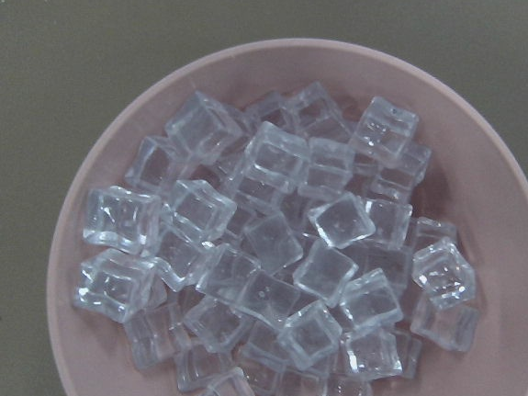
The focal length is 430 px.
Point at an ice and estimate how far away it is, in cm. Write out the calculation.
Pixel: (121, 216)
Opposite edges: (86, 210), (157, 228)
Apparent span = √((157 - 86)² + (228 - 210)²) = 73 px
Physical span ≈ 2.8 cm
Depth = focal length × physical span / apparent span = 430 × 2.8 / 73 = 16.5 cm
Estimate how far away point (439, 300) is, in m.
0.20
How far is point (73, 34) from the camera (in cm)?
25.0
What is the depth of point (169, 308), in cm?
19.0
